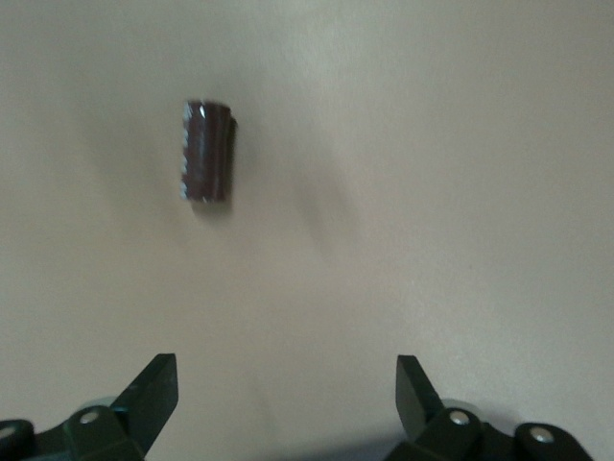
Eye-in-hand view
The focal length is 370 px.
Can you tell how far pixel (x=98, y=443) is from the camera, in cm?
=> I'd estimate 9.0 centimeters.
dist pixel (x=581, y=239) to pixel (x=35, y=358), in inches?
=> That's roughly 15.8 inches.
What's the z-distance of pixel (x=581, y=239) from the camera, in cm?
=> It's about 24.2 centimeters away.
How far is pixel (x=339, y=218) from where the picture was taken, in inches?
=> It's 10.0 inches away.
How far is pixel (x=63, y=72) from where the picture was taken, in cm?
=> I'd say 26.0 centimeters.
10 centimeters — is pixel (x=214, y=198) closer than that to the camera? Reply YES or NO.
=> NO.
